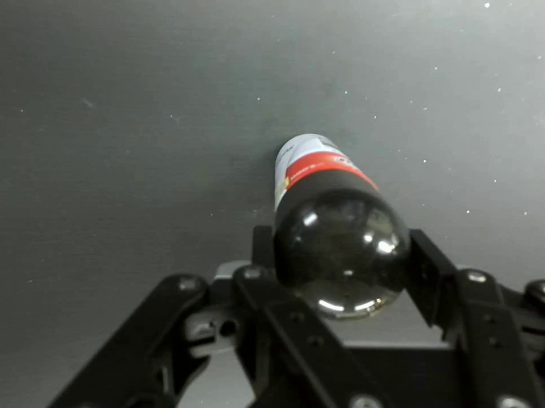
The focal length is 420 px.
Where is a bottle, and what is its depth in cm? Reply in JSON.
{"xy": [341, 231], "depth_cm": 14.6}
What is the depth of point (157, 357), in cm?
9.0
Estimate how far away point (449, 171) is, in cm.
32.7
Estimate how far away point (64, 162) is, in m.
0.332
